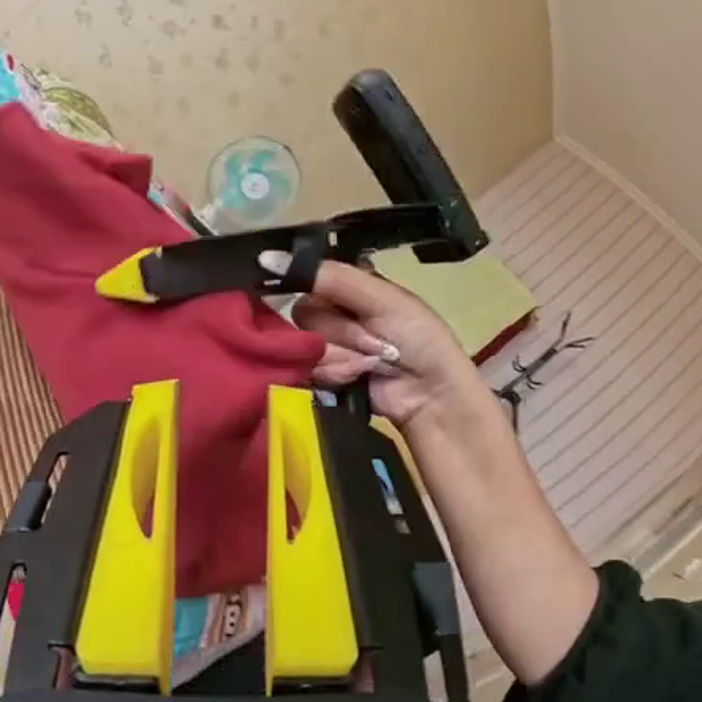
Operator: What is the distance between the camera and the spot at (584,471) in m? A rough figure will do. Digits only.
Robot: 3.0
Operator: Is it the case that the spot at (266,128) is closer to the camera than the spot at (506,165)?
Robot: Yes
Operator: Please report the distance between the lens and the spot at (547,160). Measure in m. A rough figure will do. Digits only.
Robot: 3.7
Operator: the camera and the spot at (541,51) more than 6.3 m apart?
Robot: No
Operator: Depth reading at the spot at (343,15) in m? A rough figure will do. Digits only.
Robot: 2.0
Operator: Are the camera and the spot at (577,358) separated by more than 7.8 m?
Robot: No
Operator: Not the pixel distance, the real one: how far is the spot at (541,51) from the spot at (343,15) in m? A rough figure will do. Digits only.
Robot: 1.9
